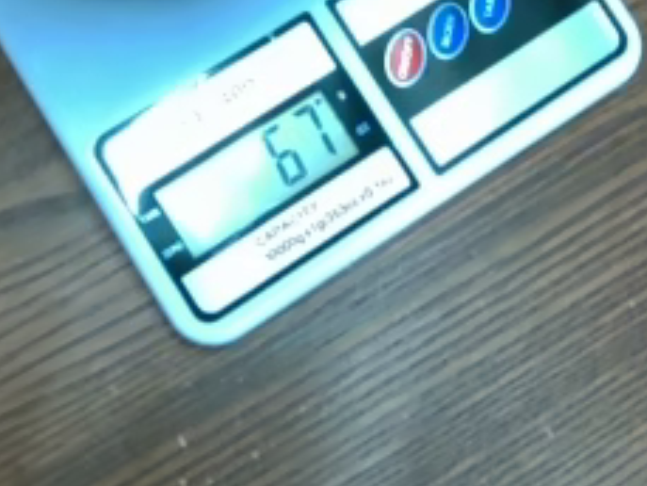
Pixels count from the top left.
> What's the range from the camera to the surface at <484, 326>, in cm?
25.7 centimeters
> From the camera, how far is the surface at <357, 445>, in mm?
250 millimeters
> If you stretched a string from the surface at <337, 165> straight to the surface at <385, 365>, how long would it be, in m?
0.056 meters
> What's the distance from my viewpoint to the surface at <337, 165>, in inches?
9.5 inches
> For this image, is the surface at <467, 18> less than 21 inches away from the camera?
yes
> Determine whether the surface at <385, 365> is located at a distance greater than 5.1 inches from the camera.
yes
